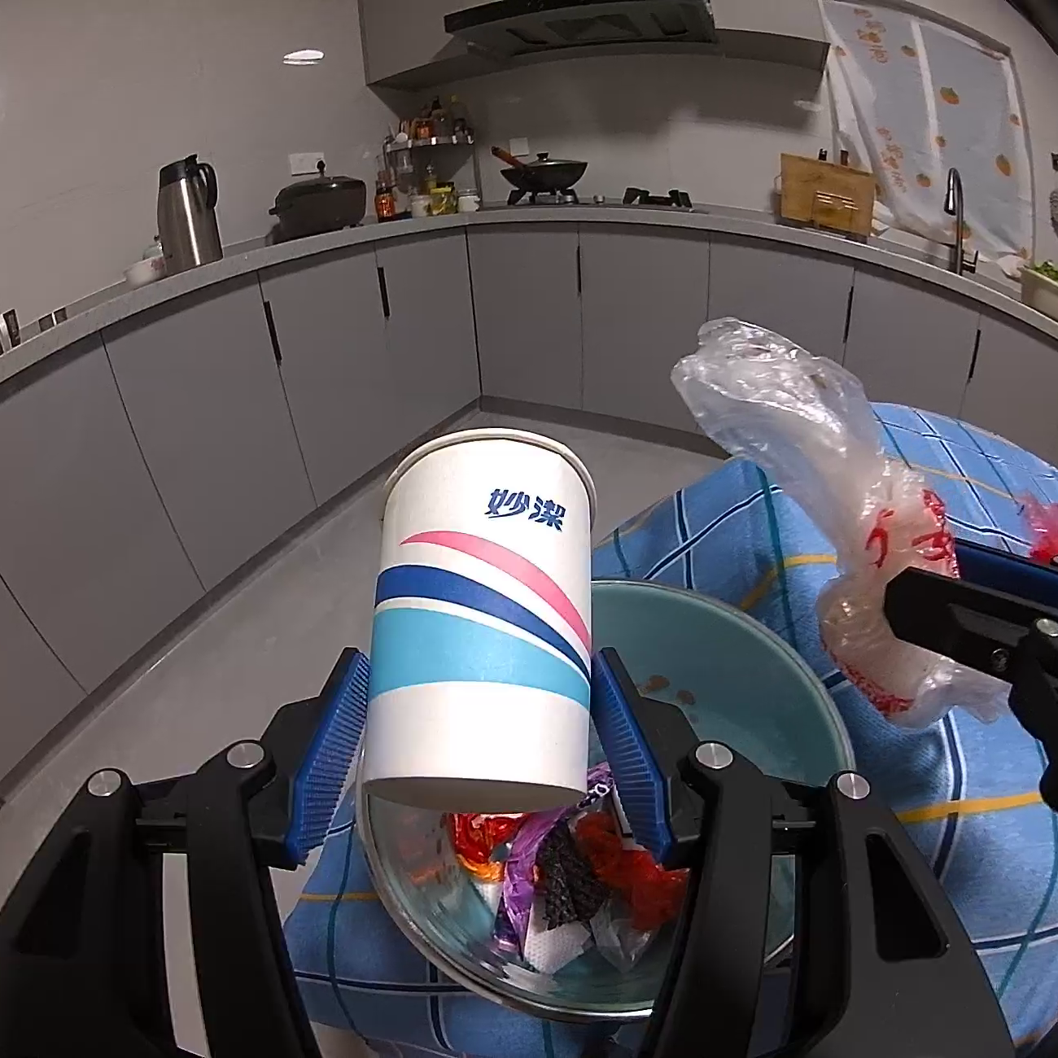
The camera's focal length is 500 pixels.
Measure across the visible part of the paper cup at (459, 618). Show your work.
Physical span ≈ 5.0 cm
Endpoints: (375, 613), (589, 626)
Span in pixels = √((589 - 375)² + (626 - 613)²) = 214 px
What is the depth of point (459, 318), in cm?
162.5
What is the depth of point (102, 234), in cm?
95.5
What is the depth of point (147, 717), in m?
0.876
